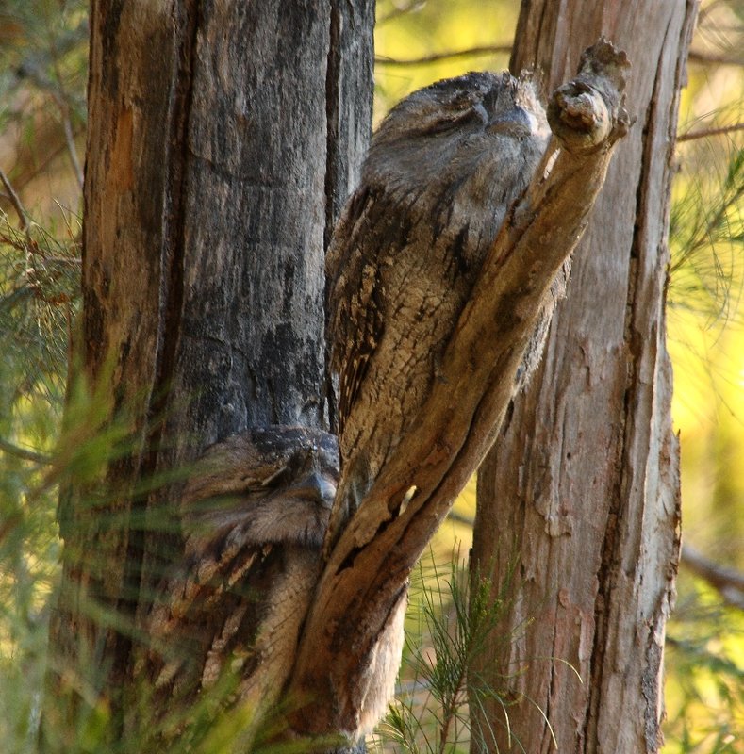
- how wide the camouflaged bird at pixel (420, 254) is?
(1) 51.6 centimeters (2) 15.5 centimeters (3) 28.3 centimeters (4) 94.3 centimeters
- 2
